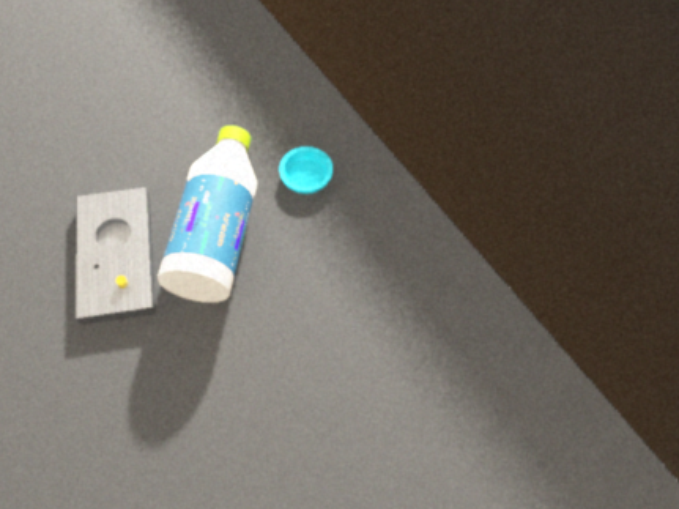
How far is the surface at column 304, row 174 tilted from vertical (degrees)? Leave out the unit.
90
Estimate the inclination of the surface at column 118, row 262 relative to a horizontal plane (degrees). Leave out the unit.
0
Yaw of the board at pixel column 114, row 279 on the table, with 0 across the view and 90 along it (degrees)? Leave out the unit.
80
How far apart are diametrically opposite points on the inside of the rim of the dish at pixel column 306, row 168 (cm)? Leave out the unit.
4
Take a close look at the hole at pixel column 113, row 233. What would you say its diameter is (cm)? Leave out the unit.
3
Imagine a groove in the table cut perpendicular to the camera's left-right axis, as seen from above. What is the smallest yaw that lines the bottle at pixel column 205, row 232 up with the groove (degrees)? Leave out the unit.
7
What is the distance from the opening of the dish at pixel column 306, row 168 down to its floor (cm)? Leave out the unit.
1
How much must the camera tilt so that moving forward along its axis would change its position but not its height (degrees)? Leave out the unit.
63
